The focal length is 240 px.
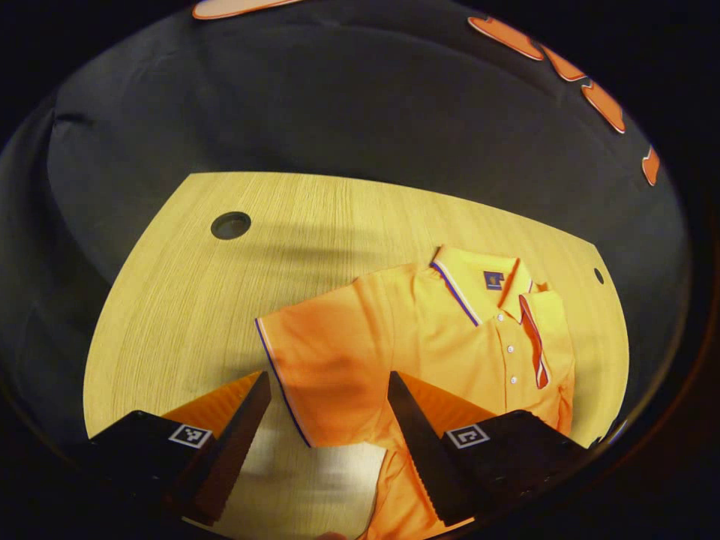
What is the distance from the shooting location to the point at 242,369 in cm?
18.5

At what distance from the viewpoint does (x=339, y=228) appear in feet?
1.04

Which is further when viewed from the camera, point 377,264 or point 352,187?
point 352,187

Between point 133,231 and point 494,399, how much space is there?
625mm

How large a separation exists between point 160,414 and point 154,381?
0.04 m

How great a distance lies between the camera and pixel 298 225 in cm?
30.8

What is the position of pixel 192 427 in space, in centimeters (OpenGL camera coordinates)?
(-6.6, -7.4, -5.9)

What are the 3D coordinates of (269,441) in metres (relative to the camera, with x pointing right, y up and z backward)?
(-0.073, -0.172, -0.148)

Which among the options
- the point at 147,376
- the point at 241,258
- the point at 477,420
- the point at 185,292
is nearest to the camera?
the point at 477,420

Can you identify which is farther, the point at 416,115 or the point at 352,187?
the point at 352,187

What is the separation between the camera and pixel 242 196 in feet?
1.08

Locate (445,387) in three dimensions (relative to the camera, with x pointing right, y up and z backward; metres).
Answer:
(0.090, -0.132, -0.205)

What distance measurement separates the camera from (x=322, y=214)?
329 millimetres

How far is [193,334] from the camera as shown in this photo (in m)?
0.19

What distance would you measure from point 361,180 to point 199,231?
0.28 m

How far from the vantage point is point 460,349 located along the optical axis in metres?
0.23

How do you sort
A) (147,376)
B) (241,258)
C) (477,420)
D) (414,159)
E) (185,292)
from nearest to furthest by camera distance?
(477,420) < (147,376) < (185,292) < (241,258) < (414,159)

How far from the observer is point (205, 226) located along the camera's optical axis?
0.915 ft

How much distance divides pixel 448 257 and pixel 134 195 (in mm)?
571

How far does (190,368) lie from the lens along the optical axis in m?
0.17

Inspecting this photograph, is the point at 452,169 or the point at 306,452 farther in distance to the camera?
the point at 452,169

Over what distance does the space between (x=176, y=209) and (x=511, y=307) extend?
20.69 inches

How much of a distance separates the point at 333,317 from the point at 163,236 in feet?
0.90
